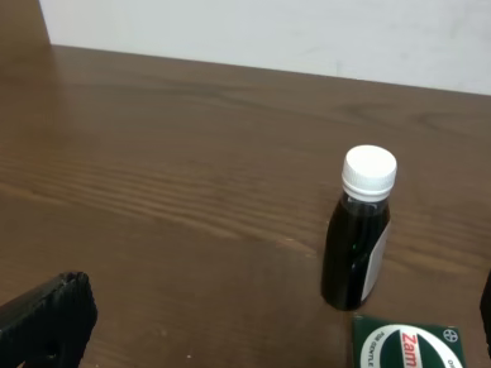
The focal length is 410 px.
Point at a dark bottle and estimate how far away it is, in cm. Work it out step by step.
Location: (361, 215)
Endpoints: (329, 222), (386, 233)
Size in the image = sqrt((386 - 329)^2 + (233 - 222)^2) = 58 px
Real size: about 3.5 cm
Distance from the camera = focal length * real size / size in the image = 410 * 3.5 / 58 = 24.7 cm
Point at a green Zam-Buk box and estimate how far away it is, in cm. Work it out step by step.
Location: (395, 348)
Endpoints: (353, 343), (459, 343)
Size in the image = 459 - 353 = 106 px
Real size: about 6.1 cm
Distance from the camera = focal length * real size / size in the image = 410 * 6.1 / 106 = 23.6 cm
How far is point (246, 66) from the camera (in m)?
0.642
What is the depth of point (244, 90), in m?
0.569
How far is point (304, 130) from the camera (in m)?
0.480
